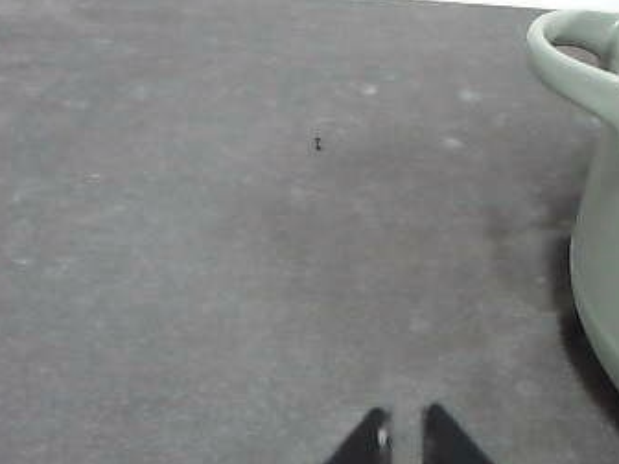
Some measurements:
Measured from the camera, is point x=201, y=92 farther than point x=572, y=453?
A: No
B: Yes
-> B: Yes
closer one? point x=360, y=83 / point x=295, y=301
A: point x=360, y=83
B: point x=295, y=301
-> B: point x=295, y=301
What's the z-distance of point x=129, y=2 from the camera?
A: 18.0 inches
B: 26.7 inches
C: 39.7 inches
-> B: 26.7 inches
Find out if point x=363, y=214 is farther than 8 inches from the camera
A: Yes
B: No
-> A: Yes
Is point x=203, y=232 less than 12 inches from the camera?
A: No
B: Yes
-> A: No
Next, the distance between point x=203, y=232 and point x=295, y=301.
A: 1.5 inches
B: 2.7 inches
-> B: 2.7 inches
Could you tell me how far apart point x=129, y=2 and point x=201, y=92 really are?
A: 7.4 inches
B: 15.2 inches
C: 64.3 inches
D: 31.3 inches
-> A: 7.4 inches
